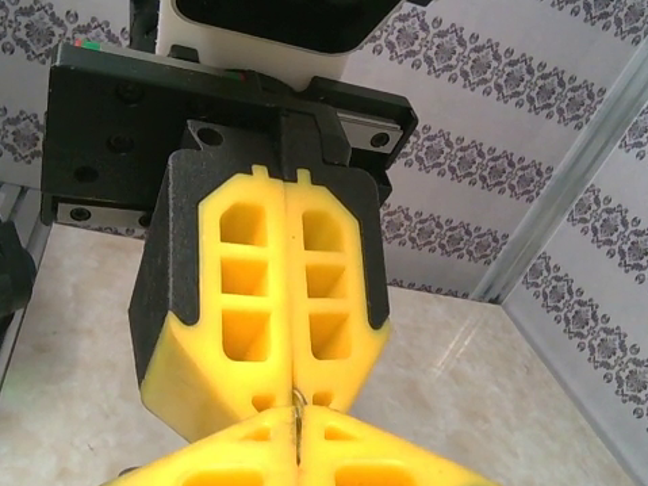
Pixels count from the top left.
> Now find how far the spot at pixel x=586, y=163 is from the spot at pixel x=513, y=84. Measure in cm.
Between the spot at pixel x=513, y=84 and the spot at pixel x=586, y=163, the distance is 19.1 centimetres.
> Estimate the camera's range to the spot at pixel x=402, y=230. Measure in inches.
Along the camera's viewing axis, the spot at pixel x=402, y=230 is 33.8 inches out.
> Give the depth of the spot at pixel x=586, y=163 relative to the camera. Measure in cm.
The camera sees the spot at pixel x=586, y=163 at a depth of 83.7 centimetres.
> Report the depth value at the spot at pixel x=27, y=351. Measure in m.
The spot at pixel x=27, y=351 is at a depth of 0.467 metres.
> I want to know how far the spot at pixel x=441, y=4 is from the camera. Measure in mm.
Measured from the camera, the spot at pixel x=441, y=4 is 662 millimetres away.
